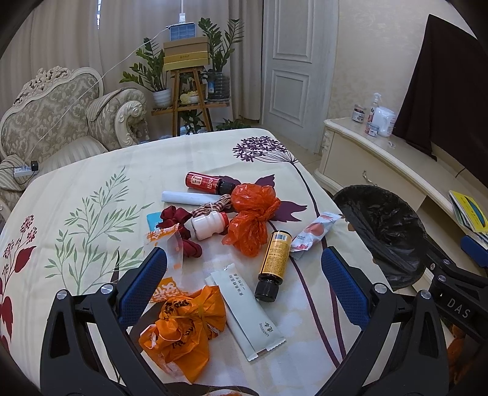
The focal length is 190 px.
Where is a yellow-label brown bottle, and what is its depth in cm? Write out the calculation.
Location: (272, 265)
Edges: (262, 263), (285, 269)
Size in pixels = sqrt((285 - 262)^2 + (269 - 263)^2) = 24 px
Physical size: about 2.2 cm
Depth = focal length * physical size / size in pixels = 190 * 2.2 / 24 = 17.4 cm
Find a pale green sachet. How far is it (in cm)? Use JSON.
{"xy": [247, 310], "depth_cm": 14.0}
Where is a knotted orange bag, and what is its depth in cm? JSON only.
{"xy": [182, 326], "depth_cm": 11.2}
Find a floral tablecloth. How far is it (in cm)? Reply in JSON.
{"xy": [91, 189], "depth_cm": 27.0}
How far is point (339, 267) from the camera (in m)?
0.084
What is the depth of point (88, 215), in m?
0.222
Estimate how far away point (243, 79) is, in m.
1.821
